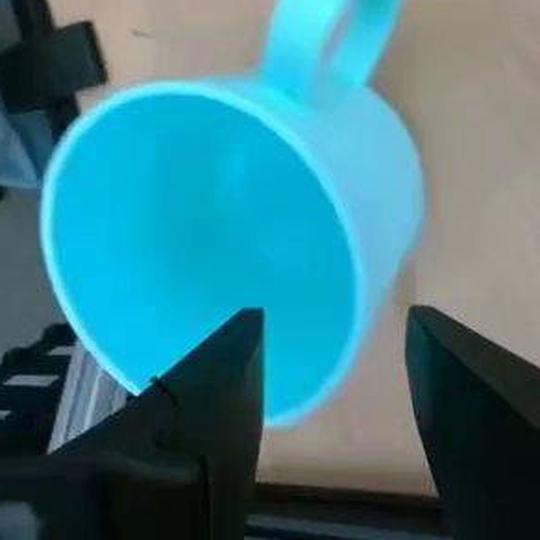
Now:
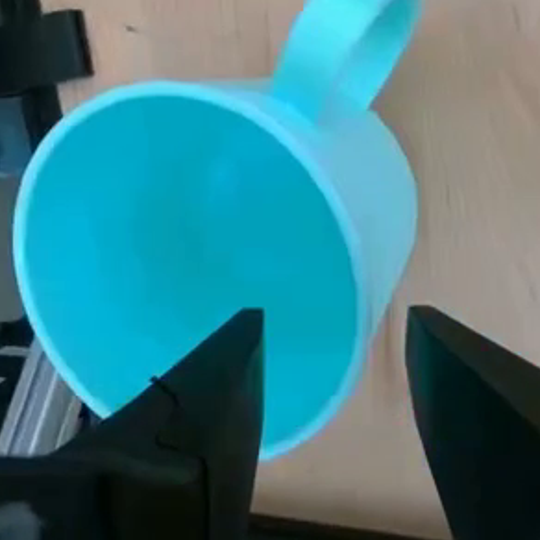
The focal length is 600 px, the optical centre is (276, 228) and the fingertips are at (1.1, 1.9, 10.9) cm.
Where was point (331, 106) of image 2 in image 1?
[320, 89]
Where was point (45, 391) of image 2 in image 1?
[91, 384]
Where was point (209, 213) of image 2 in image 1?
[223, 201]
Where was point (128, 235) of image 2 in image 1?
[147, 228]
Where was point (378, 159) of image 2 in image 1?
[374, 137]
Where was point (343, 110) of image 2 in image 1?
[333, 91]
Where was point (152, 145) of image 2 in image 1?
[160, 144]
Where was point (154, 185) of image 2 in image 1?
[167, 180]
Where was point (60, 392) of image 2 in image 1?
[105, 384]
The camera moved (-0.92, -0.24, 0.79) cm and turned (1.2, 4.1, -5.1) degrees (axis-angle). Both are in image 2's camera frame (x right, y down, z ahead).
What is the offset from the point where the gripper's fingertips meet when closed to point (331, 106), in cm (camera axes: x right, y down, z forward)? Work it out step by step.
Same point in image 1: (320, 89)
Lens distortion: small
Without the rotation = (320, 89) rotated by (-1.2, -4.1, 5.1) degrees = (288, 105)
Shift in x = 288 − 331 = -43 px
Pixels from centre = 288 − 276 = 12 px
Depth = (focal length × move right − pixels from centre × move ahead) / shift = (600 × (-0.92) − 12 × 0.79) / (-43) = (-552 − 9.48) / (-43) = -561.48 / (-43) = 13.1 cm
Right of the camera = (x − centre x) × depth / focal length = (331 − 276) × 13.1 / 600 = 1.2 cm
Down from the camera = (y − centre y) × depth / focal length = (106 − 228) × 13.1 / 600 = -2.7 cm
Offset = (right, down, depth) − fingertips = (1.2, -2.7, 13.1) − (1.1, 1.9, 10.9) = (0.1, -4.6, 2.2) cm
Is that point where the fingertips would close? no
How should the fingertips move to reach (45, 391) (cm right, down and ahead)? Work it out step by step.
Same point in image 1: (91, 384)
Lens distortion: small, but the point shifts too little to triangulate reliably
Depth ≈ 24.3 cm
Right of the camera = (x − centre x) × depth / focal length = (45 − 276) × 24.3 / 600 = -9.4 cm
Down from the camera = (y − centre y) × depth / focal length = (391 − 228) × 24.3 / 600 = 6.6 cm
Offset = (right, down, depth) − fingertips = (-9.4, 6.6, 24.3) − (1.1, 1.9, 10.9) = (-10.5, 4.7, 13.4) cm
Is that point where the fingertips would close? no
